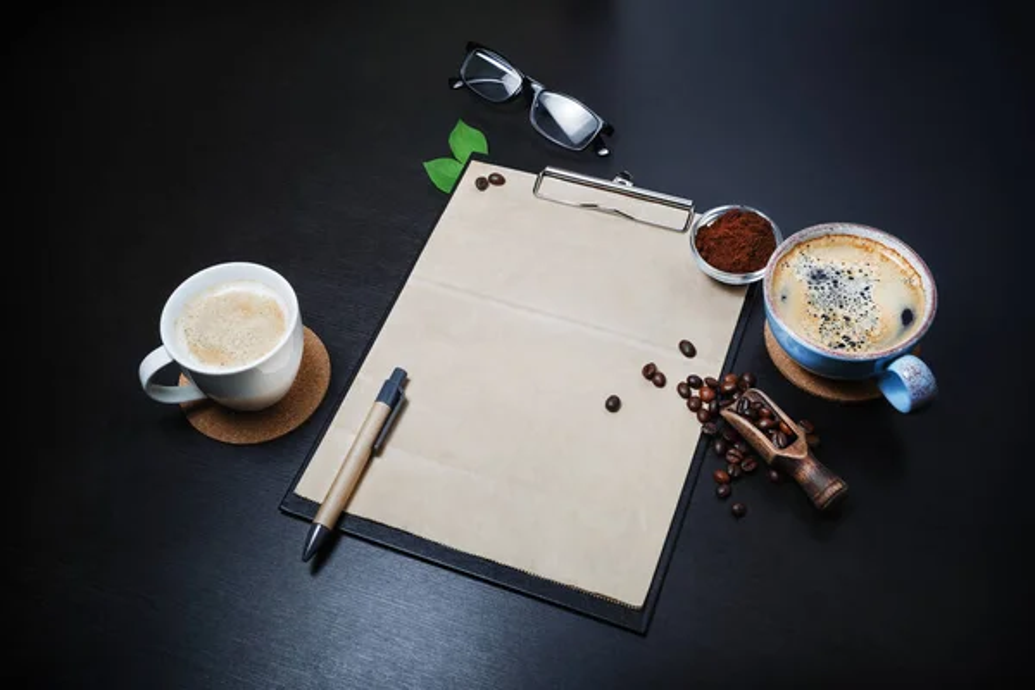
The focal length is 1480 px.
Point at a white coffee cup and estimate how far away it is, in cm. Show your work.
Pixel: (226, 380)
Endpoints: (144, 388), (297, 313)
Size in the image = √((297 - 144)² + (388 - 313)²) = 170 px
Real size ≈ 10.8 cm
Distance from the camera = focal length · real size / size in the image = 1480 · 10.8 / 170 = 94.0 cm
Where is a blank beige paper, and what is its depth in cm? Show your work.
Pixel: (537, 387)
Endpoints: (489, 556), (602, 194)
Size in the image = √((602 - 489)² + (556 - 194)²) = 379 px
Real size ≈ 25.2 cm
Distance from the camera = focal length · real size / size in the image = 1480 · 25.2 / 379 = 98.4 cm
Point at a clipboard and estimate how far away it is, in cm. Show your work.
Pixel: (692, 451)
Endpoints: (485, 578), (627, 178)
Size in the image = √((627 - 485)² + (578 - 178)²) = 424 px
Real size ≈ 26.4 cm
Distance from the camera = focal length · real size / size in the image = 1480 · 26.4 / 424 = 92.2 cm
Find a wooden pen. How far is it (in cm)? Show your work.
Pixel: (356, 461)
Endpoints: (304, 559), (404, 370)
Size in the image = √((404 - 304)² + (559 - 370)²) = 214 px
Real size ≈ 13.7 cm
Distance from the camera = focal length · real size / size in the image = 1480 · 13.7 / 214 = 94.7 cm
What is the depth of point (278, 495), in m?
0.953
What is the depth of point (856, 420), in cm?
96.1
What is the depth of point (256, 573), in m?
0.925
